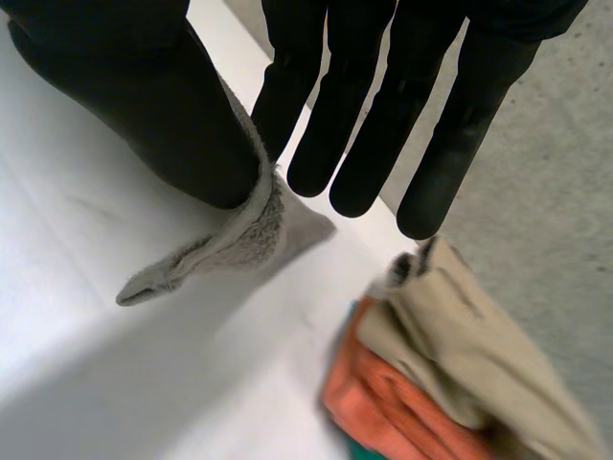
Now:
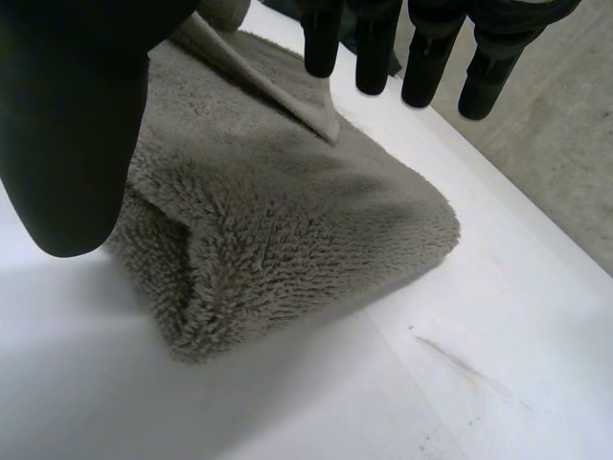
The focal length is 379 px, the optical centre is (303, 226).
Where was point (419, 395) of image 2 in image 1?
[45, 229]
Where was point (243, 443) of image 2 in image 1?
out of view
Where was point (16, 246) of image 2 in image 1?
out of view
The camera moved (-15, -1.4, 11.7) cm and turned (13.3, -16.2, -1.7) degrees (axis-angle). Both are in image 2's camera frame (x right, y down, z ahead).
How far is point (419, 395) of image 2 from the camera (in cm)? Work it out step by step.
Same point in image 1: (45, 229)
Lens distortion: small
Corrected for the turn = (45, 229) rotated by (-13.3, 16.2, 1.7) degrees = (174, 307)
Shift in x = 174 - 419 = -245 px
Pixels from centre = 174 - 303 = -129 px
Depth = (focal length * move right - pixels from centre * move ahead) / shift = (379 * (-15) - (-129) * 11.7) / (-245) = (-5685 - (-1509.3)) / (-245) = -4175.7 / (-245) = 17.0 cm
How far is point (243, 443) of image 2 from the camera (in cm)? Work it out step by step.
Same point in image 1: out of view, so can't triangulate
Depth: about 11.3 cm
